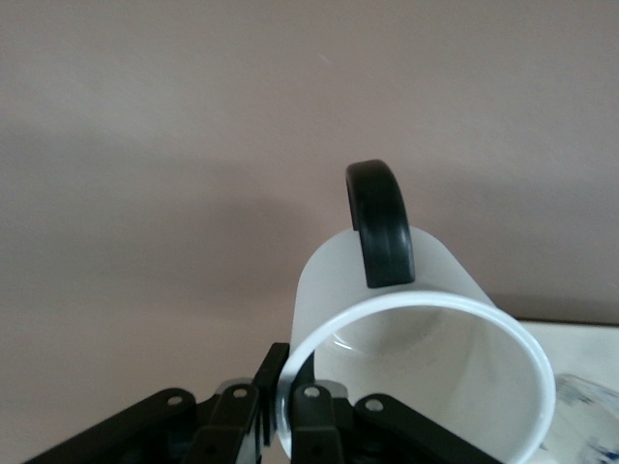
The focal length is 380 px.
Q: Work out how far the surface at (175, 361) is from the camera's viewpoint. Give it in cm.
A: 35.7 cm.
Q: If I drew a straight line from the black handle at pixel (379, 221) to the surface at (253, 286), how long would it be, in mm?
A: 241 mm.
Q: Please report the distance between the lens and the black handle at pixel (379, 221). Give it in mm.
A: 120 mm.
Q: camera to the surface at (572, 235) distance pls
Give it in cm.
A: 34.2 cm.
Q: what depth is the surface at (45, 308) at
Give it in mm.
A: 341 mm.
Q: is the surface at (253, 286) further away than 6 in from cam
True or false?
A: True.
